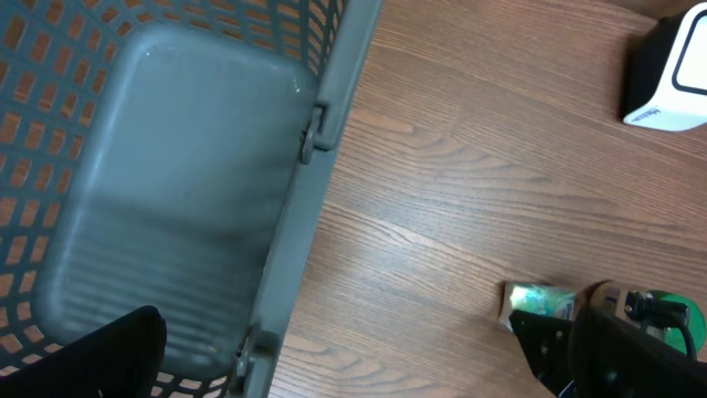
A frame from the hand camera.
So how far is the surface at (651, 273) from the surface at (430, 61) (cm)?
38.8 cm

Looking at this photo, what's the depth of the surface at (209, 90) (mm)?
410 mm

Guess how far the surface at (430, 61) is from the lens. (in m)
0.450 m

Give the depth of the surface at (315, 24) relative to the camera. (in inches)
13.5 in

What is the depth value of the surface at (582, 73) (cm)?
46.2 cm

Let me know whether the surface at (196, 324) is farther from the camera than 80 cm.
Nope

